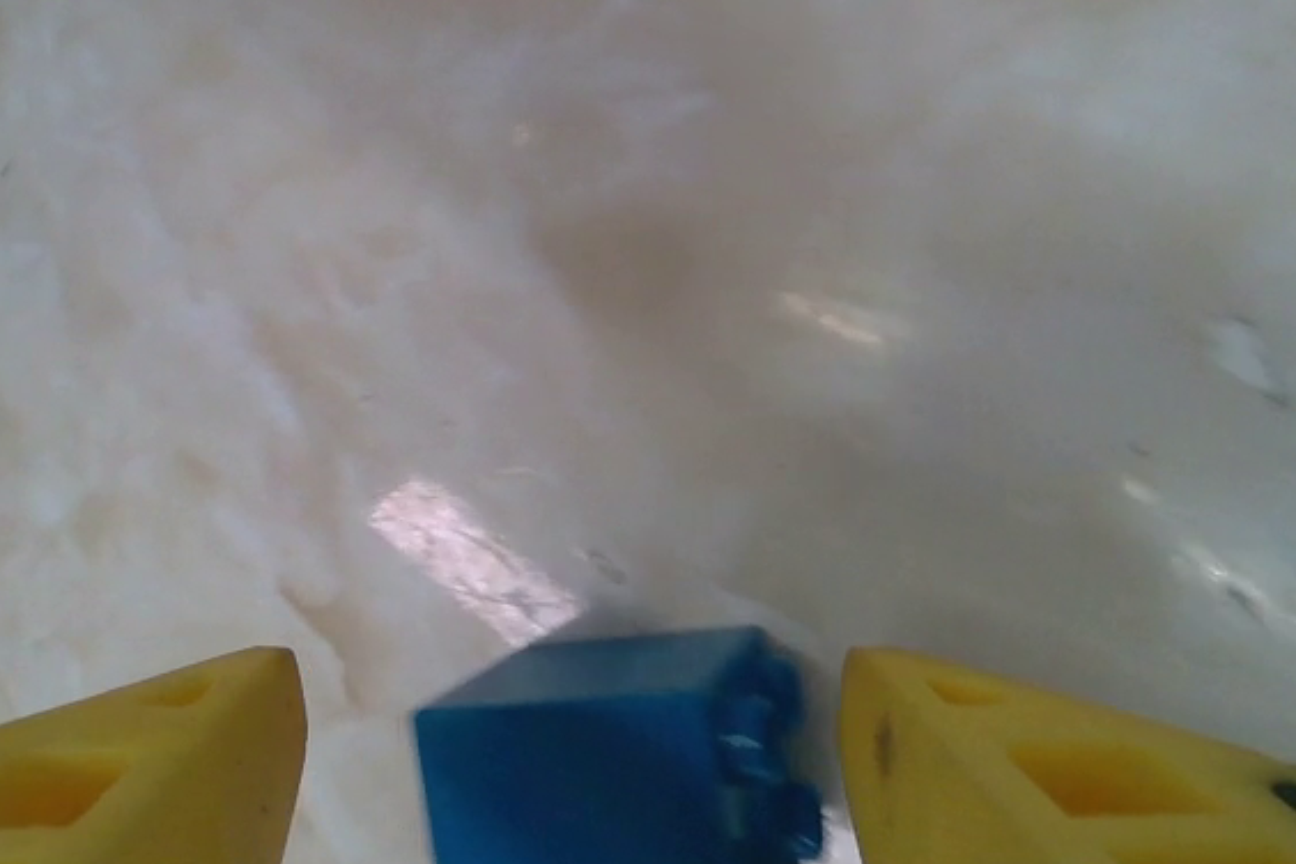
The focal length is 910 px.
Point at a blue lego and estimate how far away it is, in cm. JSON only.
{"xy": [614, 766], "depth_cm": 10.2}
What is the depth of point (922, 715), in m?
0.074
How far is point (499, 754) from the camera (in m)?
0.107
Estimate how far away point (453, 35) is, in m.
0.150
